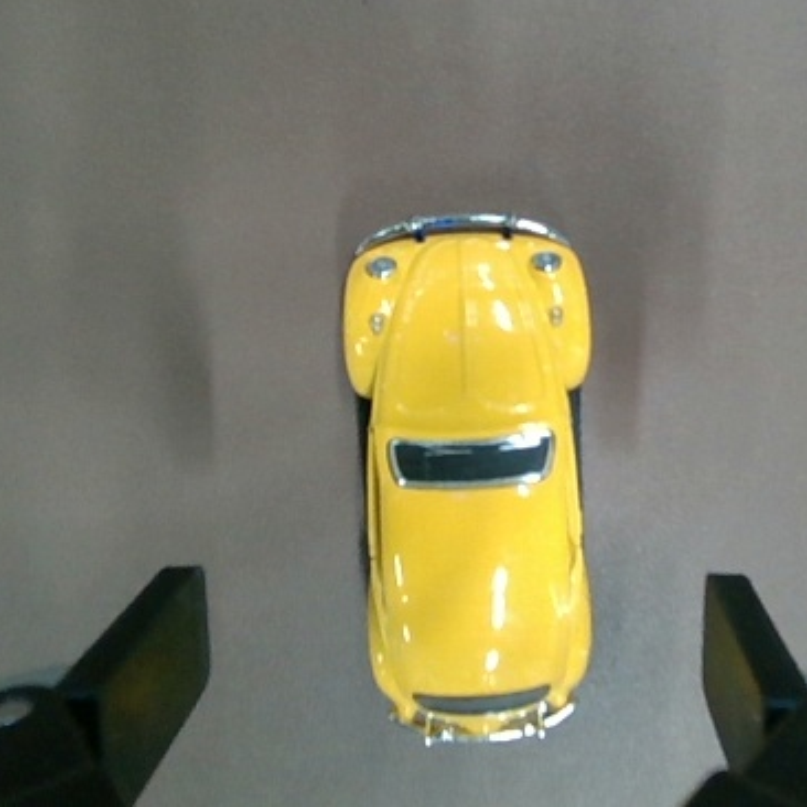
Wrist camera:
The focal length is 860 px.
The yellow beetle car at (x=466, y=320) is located 5 cm from the end effector's fingertips.
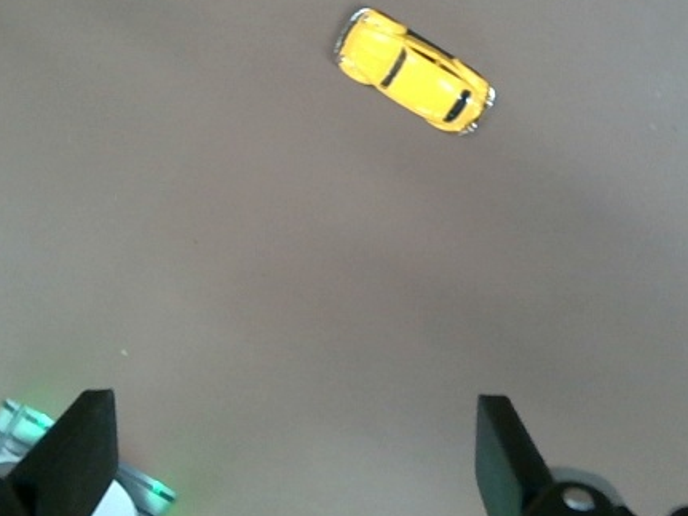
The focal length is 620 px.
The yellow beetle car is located 28 cm from the end effector's fingertips.
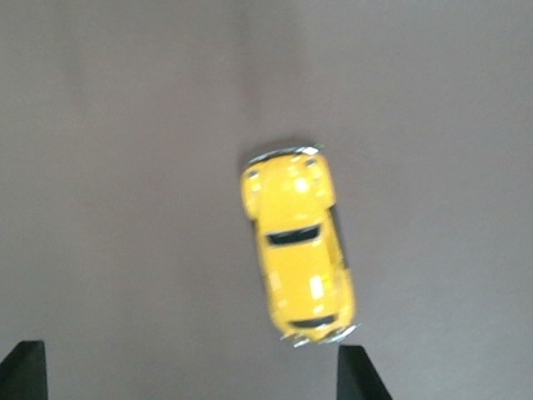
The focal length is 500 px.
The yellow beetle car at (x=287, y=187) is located 11 cm from the end effector's fingertips.
